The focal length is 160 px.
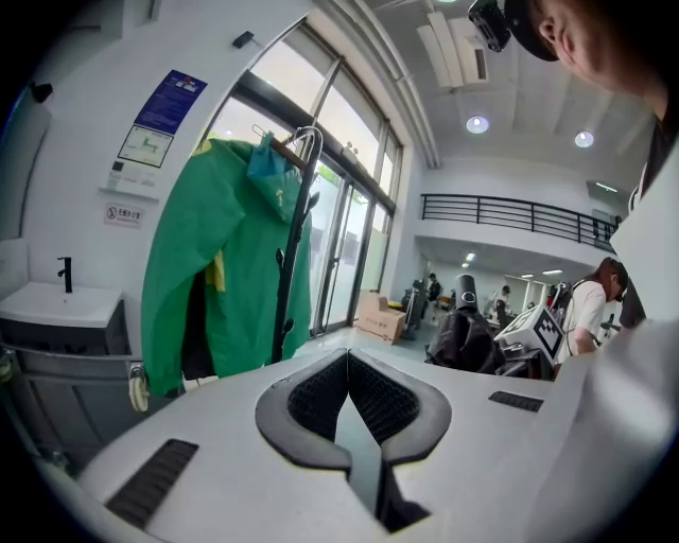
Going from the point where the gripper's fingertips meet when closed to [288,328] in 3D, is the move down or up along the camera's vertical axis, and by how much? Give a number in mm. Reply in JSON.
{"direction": "down", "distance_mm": 80}

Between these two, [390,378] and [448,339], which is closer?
[390,378]

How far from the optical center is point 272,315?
1.515ft

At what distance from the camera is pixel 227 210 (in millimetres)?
274

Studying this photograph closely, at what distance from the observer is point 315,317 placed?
225.5cm

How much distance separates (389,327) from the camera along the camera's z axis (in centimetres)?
253.2

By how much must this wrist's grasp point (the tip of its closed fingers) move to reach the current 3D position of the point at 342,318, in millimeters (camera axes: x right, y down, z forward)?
(-26, 793, 2678)

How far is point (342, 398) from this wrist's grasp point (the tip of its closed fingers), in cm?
3.8

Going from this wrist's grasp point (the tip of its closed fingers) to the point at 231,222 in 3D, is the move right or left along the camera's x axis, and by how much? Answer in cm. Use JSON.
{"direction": "left", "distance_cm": 23.6}

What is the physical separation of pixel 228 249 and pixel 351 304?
8.801ft

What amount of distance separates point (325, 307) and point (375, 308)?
0.906 meters

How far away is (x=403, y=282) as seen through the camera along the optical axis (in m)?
3.946

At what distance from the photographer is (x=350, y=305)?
2.884 metres

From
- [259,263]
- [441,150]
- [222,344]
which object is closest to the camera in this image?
[222,344]

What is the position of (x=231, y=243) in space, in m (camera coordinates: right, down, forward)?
(-0.260, -0.066, 0.329)

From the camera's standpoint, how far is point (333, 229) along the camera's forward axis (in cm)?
220.9

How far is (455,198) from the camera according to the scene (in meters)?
3.729

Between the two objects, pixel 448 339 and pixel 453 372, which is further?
pixel 448 339

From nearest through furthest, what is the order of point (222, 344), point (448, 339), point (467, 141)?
1. point (448, 339)
2. point (222, 344)
3. point (467, 141)

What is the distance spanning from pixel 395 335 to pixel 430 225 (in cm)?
323.8

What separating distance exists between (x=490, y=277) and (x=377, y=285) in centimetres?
400.9

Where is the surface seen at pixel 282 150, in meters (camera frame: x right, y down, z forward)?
(-0.169, -0.341, 0.371)

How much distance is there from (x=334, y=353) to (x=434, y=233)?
4.770m

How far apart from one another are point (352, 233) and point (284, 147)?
89.28 inches

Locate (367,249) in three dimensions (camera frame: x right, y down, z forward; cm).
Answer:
(45.0, -39.8, 291.0)

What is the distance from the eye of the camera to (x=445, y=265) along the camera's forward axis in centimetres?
491.7

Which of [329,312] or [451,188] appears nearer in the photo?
[329,312]
